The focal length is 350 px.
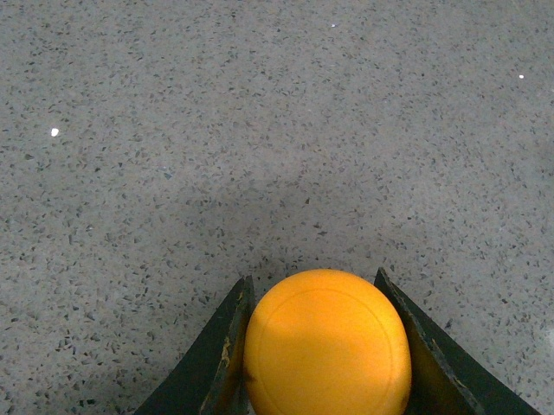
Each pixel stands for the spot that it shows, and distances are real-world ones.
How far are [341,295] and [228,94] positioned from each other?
0.474 ft

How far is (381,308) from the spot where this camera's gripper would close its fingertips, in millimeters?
27

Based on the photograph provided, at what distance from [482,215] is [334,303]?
14.1 cm

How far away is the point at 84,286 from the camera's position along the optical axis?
0.140m

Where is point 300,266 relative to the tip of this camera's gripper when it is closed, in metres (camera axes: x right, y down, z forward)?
(0.001, 0.006, 0.054)

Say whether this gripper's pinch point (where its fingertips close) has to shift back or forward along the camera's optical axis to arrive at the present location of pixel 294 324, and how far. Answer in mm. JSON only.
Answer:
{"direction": "back", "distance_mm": 24}

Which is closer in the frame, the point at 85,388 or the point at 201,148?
the point at 85,388

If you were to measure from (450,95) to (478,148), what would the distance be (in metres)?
0.039

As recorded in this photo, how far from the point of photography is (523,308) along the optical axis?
0.164 metres

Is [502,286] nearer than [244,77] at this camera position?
Yes

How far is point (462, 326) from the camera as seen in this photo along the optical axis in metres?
0.156

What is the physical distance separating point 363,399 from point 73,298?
0.120 m

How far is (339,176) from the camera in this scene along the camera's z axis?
0.178 m

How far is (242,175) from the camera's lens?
0.561 ft

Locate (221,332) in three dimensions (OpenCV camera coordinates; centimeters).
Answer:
(-1.2, 2.6, 7.4)

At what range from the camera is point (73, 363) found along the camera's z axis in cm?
12.9

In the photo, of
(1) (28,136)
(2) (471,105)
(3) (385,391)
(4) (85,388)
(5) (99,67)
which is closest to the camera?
(3) (385,391)

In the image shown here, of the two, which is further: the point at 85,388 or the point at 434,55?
the point at 434,55

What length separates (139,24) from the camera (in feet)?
0.662

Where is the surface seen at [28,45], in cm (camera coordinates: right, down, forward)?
(-13.3, -9.0, 18.4)

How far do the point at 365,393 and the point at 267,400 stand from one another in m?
0.020

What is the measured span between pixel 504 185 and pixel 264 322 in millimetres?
177

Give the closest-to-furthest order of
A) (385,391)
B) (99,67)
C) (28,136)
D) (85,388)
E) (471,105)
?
(385,391)
(85,388)
(28,136)
(99,67)
(471,105)

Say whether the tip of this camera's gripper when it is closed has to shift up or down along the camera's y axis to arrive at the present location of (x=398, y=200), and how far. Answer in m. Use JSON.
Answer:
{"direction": "up", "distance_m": 0.025}

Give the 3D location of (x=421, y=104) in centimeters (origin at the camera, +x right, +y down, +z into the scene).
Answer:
(8.7, -6.5, 20.7)

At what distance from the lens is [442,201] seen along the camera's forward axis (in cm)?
18.1

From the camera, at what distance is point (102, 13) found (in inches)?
7.90
